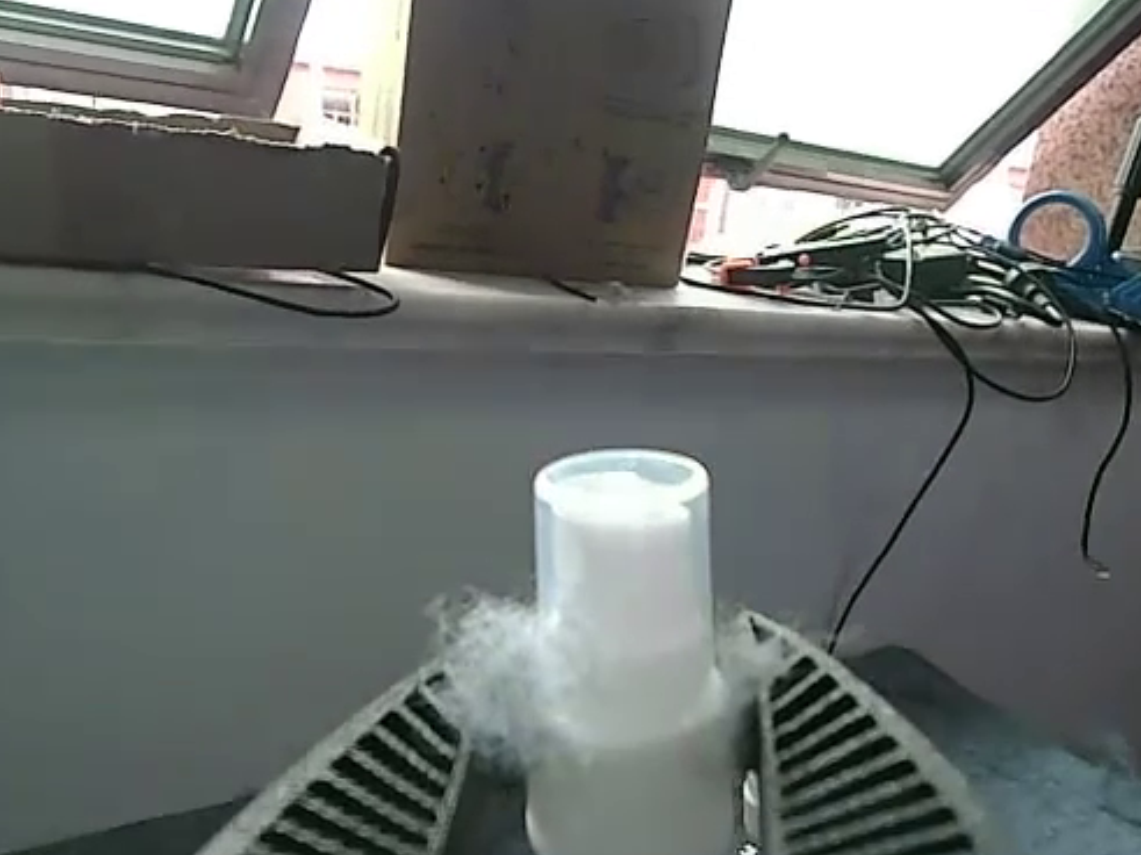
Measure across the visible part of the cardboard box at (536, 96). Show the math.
True size: about 19.2 cm
Edge pixels: (365, 83), (710, 110)
Size in the image = sqrt((710 - 365)^2 + (110 - 83)^2) = 346 px
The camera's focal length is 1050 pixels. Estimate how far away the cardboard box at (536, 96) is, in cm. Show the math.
Depth = focal length * true size / size in the image = 1050 * 19.2 / 346 = 58.3 cm
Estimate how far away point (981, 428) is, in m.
0.818
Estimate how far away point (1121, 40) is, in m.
1.354
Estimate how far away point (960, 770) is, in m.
0.670
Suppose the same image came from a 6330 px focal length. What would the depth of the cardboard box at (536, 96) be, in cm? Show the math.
Depth = focal length * true size / size in the image = 6330 * 19.2 / 346 = 351.3 cm
